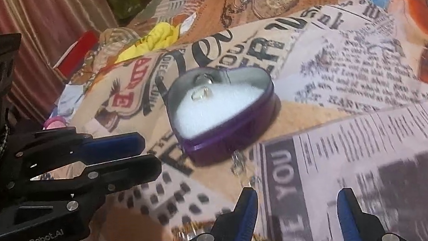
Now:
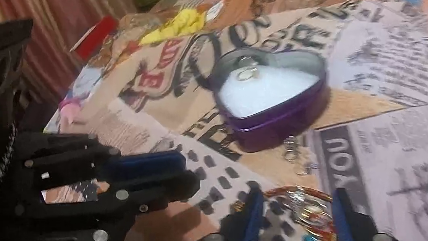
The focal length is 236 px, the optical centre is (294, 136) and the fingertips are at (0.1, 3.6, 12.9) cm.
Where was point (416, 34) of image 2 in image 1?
[374, 37]
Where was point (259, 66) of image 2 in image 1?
[213, 84]
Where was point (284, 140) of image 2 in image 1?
[232, 154]
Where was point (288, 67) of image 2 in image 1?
[240, 83]
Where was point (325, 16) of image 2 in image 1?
[283, 26]
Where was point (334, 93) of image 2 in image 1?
[284, 106]
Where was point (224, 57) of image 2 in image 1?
[182, 77]
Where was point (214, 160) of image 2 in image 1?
[171, 176]
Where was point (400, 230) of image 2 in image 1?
[339, 240]
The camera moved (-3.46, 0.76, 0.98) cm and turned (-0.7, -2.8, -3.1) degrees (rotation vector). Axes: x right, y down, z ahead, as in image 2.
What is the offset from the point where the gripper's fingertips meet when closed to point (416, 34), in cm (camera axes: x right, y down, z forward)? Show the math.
Match in image 1: (374, 37)
Lens distortion: too large to triangulate
Estimated depth ≈ 24.7 cm
Right of the camera ≈ 15.3 cm
Down from the camera ≈ -12.8 cm
Offset = (right, down, depth) - fingertips = (15.3, -12.8, 24.7) - (0.1, 3.6, 12.9) = (15.2, -16.4, 11.8) cm
Between the fingers? no
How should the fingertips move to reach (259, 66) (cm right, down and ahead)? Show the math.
Match in image 1: (213, 84)
Lens distortion: too large to triangulate
Estimated depth ≈ 21.5 cm
Right of the camera ≈ -3.3 cm
Down from the camera ≈ -6.6 cm
Offset = (right, down, depth) - fingertips = (-3.3, -6.6, 21.5) - (0.1, 3.6, 12.9) = (-3.4, -10.2, 8.6) cm
Between the fingers? no
